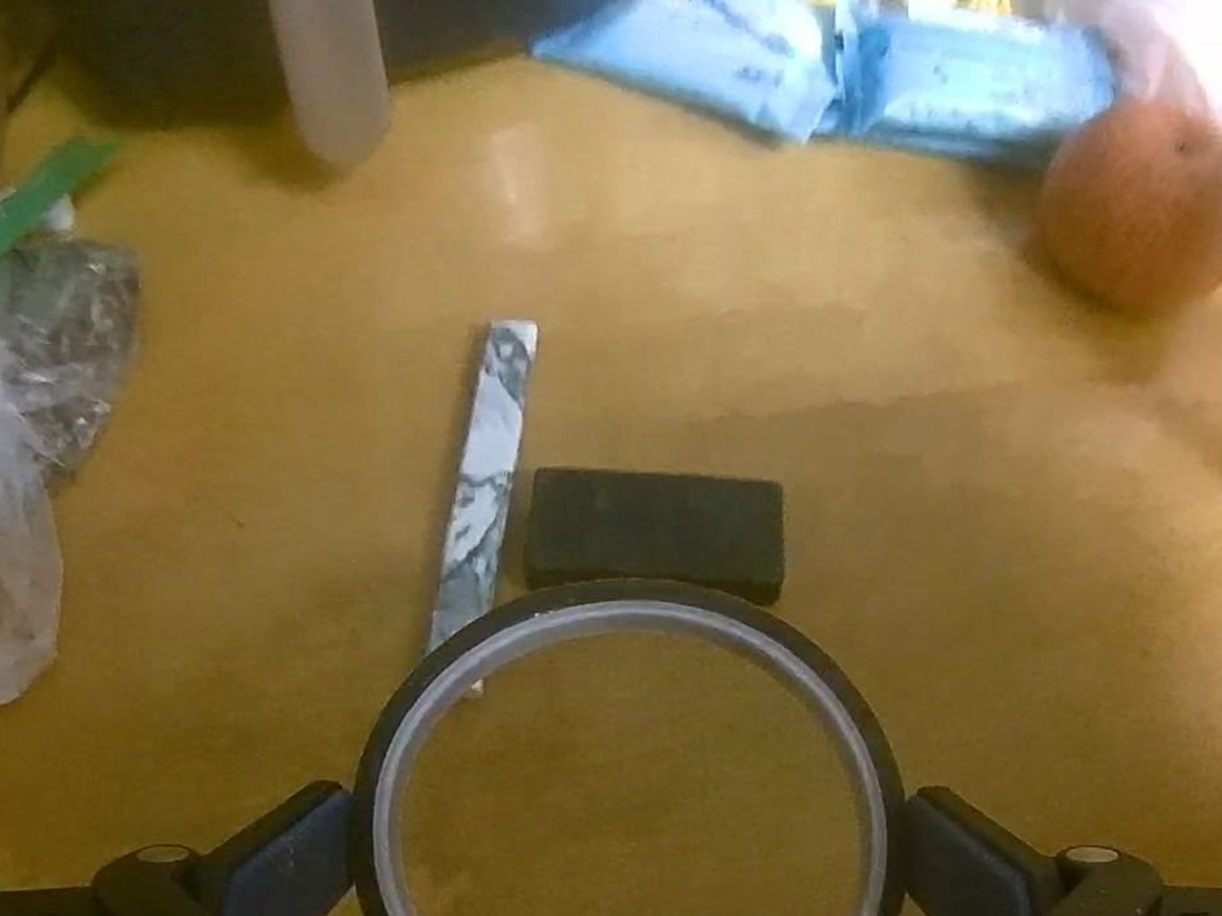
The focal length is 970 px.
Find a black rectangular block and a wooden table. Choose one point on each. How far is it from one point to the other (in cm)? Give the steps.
Black rectangular block: at (656, 538), depth ≈ 25.2 cm
Wooden table: at (964, 520), depth ≈ 27.5 cm
Gap in the image plane ≈ 9.3 cm
Depth gap = 27.5 - 25.2 = 2.3 cm
Straight-line distance = √(gap in the image plane² + depth gap²) = √(9.3² + 2.3²) = 9.6 cm
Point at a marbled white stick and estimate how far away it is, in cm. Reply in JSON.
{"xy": [487, 481], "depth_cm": 26.4}
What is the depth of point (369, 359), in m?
0.29
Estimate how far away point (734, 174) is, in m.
0.33
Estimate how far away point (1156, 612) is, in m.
0.26
